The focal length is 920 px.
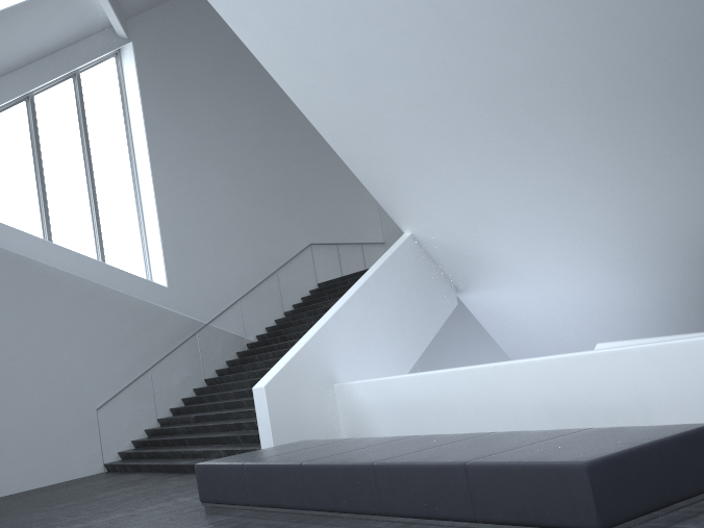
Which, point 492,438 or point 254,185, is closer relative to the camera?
point 492,438

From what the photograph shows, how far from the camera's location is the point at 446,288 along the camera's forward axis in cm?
1938

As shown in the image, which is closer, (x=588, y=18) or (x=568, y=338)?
(x=588, y=18)

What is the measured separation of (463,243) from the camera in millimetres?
17540

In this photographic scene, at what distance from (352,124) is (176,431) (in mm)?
7281

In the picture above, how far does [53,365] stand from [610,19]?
12.9 metres

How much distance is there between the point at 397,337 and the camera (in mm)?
17097

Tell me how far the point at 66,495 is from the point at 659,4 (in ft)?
38.5

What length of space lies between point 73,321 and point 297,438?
7162 mm

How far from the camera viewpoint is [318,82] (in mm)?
14868

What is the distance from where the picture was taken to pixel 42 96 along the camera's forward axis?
1999 centimetres

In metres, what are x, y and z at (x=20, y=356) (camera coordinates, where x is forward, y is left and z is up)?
(17.75, 6.41, -1.79)

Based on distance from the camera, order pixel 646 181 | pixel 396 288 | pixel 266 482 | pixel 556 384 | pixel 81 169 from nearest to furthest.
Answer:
1. pixel 266 482
2. pixel 556 384
3. pixel 646 181
4. pixel 396 288
5. pixel 81 169

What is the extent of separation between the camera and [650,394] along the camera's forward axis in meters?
10.00

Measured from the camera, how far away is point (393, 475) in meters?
7.54

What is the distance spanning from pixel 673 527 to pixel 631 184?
726 centimetres

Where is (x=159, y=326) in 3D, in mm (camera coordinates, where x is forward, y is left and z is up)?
(20528, 4283, -1392)

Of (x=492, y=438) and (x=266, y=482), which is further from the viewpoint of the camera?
(x=266, y=482)

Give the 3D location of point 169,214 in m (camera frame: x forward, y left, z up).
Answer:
(21.36, 4.25, 1.16)

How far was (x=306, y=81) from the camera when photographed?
15048 millimetres

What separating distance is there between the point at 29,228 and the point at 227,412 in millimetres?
5934

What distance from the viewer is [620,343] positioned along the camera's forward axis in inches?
490

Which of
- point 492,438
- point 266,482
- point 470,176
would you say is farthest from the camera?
point 470,176
